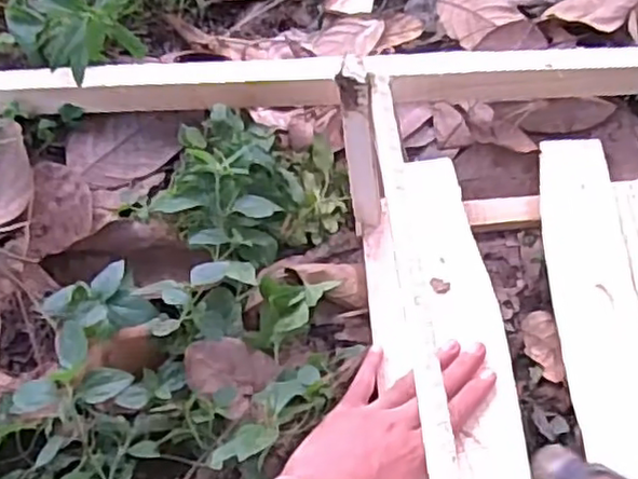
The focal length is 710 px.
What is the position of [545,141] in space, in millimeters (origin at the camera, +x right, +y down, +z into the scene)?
(211, -91, 633)

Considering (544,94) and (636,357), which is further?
(544,94)

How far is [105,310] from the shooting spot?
0.518 metres

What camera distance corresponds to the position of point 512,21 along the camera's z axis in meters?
0.709

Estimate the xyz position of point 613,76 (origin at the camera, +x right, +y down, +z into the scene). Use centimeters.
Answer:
(27.6, -15.3, 62.8)

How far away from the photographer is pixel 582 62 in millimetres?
625

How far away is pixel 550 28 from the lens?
0.701 meters

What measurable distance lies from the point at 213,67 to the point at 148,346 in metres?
0.258

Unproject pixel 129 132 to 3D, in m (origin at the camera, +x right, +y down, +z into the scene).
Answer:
(-0.169, -0.098, 0.657)

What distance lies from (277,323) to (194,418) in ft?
0.297

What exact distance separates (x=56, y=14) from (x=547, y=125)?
1.500 ft

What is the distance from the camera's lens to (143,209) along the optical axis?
591mm

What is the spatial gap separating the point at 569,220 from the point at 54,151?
0.454 meters

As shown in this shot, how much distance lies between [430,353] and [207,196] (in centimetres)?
27.2

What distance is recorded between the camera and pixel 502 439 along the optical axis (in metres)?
0.519

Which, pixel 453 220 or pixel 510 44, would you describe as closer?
pixel 453 220

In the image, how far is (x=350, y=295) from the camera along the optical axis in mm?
590

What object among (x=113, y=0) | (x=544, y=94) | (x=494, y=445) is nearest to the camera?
(x=494, y=445)

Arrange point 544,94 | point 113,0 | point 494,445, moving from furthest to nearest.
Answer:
point 544,94 > point 113,0 > point 494,445

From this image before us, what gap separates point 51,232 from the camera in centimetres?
62.1

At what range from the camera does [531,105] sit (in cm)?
64.5

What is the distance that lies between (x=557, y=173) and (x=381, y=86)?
0.292m

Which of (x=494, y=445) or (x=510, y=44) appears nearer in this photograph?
(x=494, y=445)
